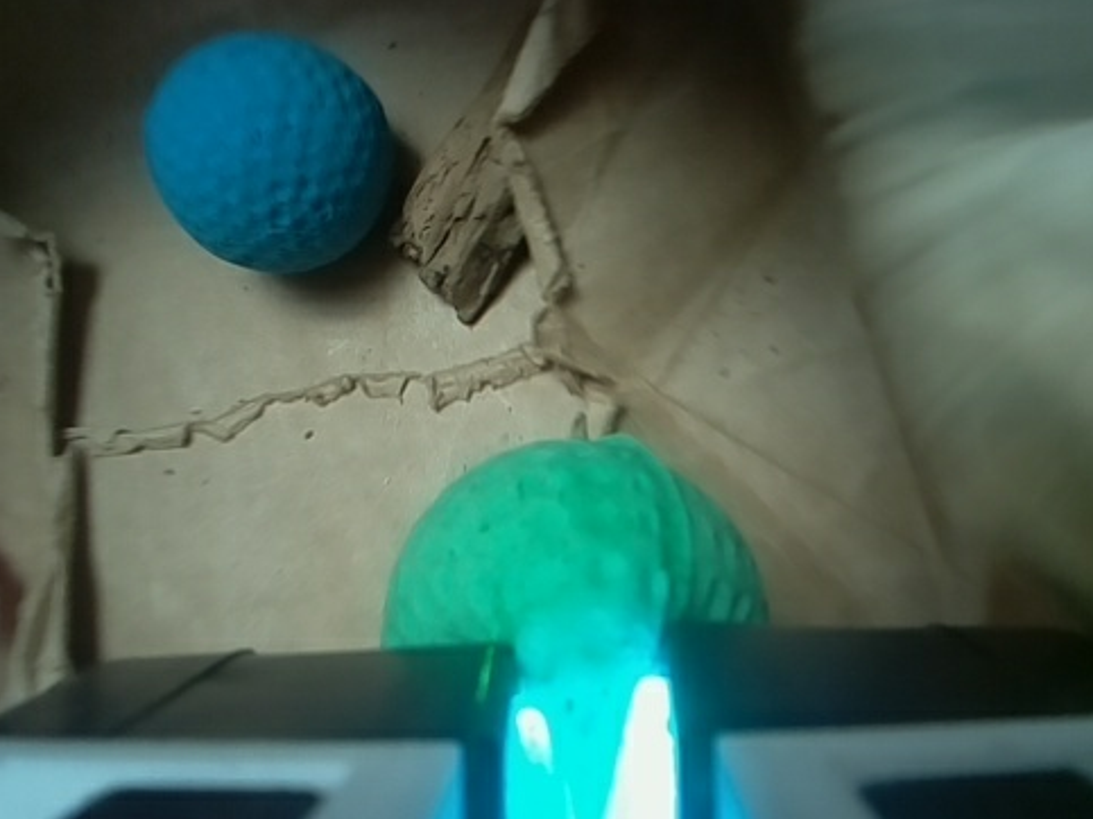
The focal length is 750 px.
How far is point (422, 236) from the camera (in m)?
0.134
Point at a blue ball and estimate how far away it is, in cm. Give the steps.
Position in the image: (268, 139)
Edge pixels: (179, 60), (360, 241)
Span in the image = √((360 − 179)² + (241 − 60)²) = 256 px
Actual span ≈ 4.0 cm
Depth = focal length × actual span ÷ span in the image = 750 × 4.0 ÷ 256 = 11.7 cm
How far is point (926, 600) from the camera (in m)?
0.125
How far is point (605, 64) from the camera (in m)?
0.129
